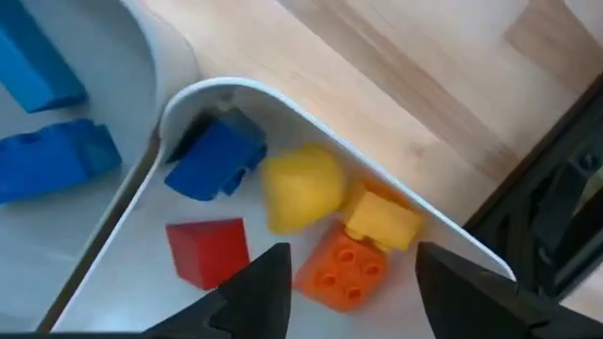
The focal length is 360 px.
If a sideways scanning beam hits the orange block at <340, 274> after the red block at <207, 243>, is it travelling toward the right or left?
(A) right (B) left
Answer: (A) right
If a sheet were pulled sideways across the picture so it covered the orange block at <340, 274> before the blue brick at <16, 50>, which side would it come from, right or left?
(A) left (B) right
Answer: (B) right
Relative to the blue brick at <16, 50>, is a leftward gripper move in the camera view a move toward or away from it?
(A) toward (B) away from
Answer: (A) toward
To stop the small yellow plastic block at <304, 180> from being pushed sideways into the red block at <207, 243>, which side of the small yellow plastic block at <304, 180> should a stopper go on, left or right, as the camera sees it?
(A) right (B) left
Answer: (B) left
